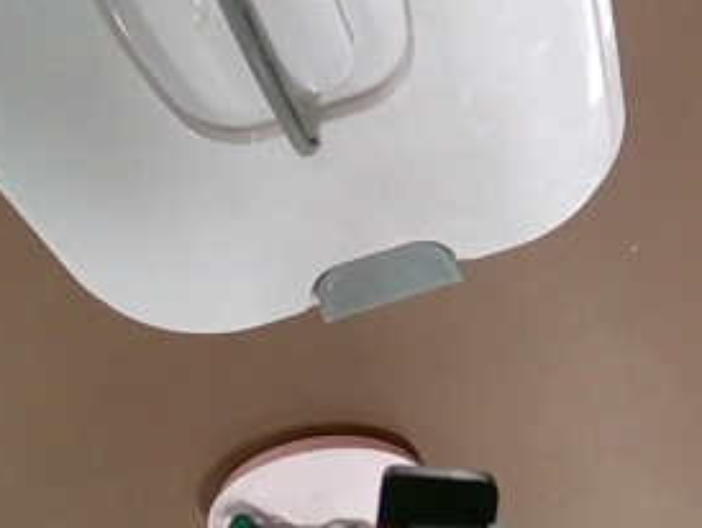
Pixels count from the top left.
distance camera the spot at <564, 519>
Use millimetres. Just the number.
912
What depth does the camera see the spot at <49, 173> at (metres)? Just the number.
0.388
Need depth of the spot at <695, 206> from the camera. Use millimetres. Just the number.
642
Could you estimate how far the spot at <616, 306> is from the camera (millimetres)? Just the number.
707
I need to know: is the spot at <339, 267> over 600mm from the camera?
no
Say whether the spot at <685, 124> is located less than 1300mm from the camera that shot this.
yes
